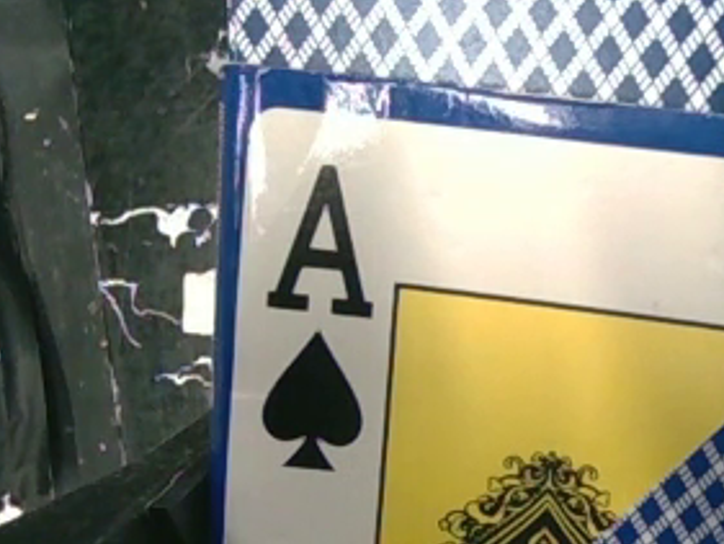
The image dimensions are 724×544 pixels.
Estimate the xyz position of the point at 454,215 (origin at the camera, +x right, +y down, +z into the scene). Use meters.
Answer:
(0.008, -0.005, 0.095)

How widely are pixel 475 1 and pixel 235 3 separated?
0.068ft

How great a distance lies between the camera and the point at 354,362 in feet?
0.325

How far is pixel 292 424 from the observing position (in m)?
0.101

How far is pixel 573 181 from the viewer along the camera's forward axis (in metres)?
0.092

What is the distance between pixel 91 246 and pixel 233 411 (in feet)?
0.724

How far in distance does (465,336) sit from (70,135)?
0.782ft

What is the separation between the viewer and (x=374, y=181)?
3.79 inches

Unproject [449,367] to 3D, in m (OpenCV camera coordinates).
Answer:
(0.008, 0.008, 0.097)

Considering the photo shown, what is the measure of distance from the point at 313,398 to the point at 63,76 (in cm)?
23.5

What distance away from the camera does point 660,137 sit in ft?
0.292

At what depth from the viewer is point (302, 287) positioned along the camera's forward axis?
0.326 feet

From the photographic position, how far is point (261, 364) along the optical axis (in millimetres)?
102

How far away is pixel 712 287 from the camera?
90 millimetres

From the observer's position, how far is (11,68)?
320 millimetres

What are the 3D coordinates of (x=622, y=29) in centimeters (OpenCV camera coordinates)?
(2.1, -2.0, 8.9)
